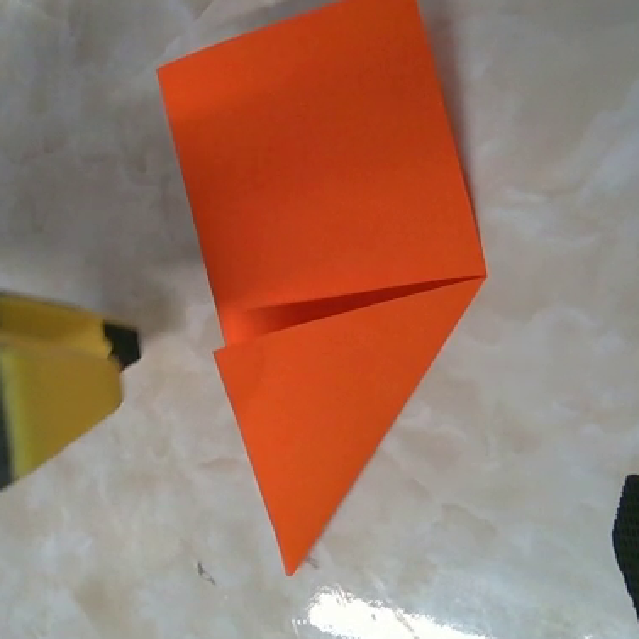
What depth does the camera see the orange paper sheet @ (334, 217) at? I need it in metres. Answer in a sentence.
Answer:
From the viewpoint of this photo, the orange paper sheet is 0.232 m away.
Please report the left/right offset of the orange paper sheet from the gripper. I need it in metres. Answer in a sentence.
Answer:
Compared with the fingertips, the orange paper sheet sits off to the side by 0.014 m to the right.
